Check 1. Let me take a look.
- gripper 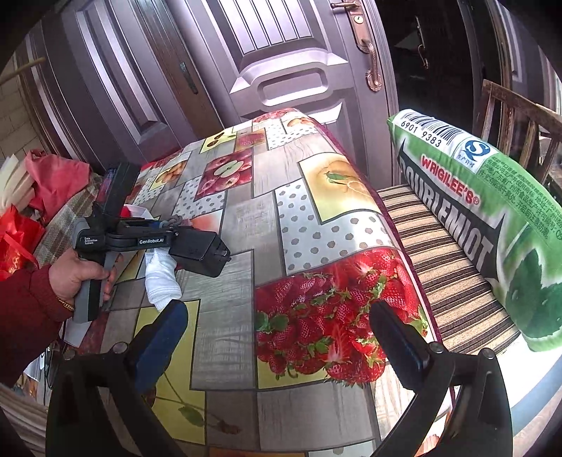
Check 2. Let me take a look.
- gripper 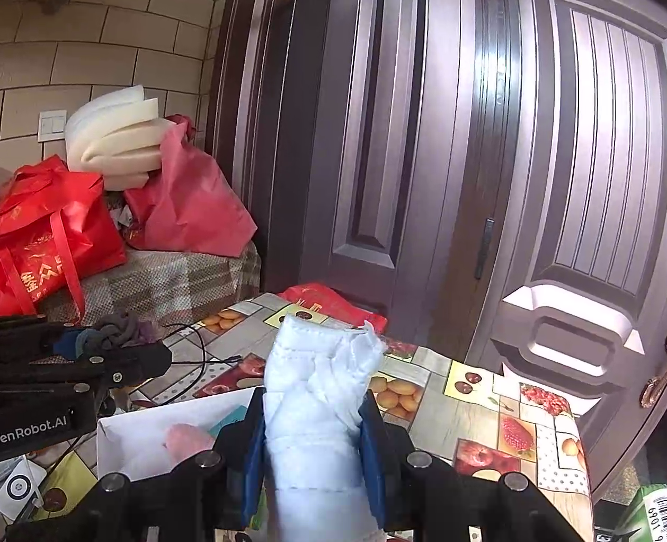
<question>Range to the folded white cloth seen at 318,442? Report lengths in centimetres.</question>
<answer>About 8.5 centimetres</answer>
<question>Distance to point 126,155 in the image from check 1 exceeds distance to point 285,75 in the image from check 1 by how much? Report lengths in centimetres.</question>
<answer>About 19.5 centimetres</answer>
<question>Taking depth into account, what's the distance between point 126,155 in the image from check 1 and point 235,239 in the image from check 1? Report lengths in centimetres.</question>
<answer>About 107.9 centimetres</answer>
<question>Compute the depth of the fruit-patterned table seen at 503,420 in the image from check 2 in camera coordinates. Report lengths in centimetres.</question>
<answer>About 50.0 centimetres</answer>
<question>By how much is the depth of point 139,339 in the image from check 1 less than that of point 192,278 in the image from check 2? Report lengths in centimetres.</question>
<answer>66.0 centimetres</answer>
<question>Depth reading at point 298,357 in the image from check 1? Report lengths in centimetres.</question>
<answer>About 15.4 centimetres</answer>
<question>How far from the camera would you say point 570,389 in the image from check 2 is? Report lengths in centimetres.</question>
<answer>About 74.6 centimetres</answer>
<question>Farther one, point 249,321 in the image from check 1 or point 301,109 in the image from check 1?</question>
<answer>Point 301,109 in the image from check 1</answer>
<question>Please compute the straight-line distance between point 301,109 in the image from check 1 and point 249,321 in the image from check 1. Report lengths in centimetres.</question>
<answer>About 89.9 centimetres</answer>
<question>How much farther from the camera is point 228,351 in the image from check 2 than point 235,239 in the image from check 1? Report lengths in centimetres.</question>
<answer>31.8 centimetres</answer>
